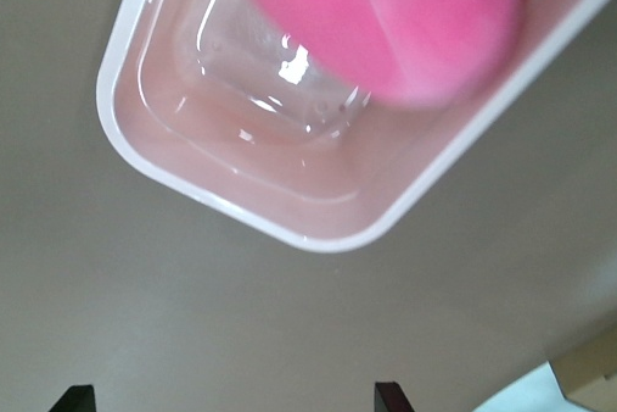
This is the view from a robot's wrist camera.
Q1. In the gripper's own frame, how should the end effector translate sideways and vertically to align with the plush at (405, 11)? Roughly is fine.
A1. 9 cm right / 16 cm up

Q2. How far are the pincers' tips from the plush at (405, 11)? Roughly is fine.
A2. 22 cm

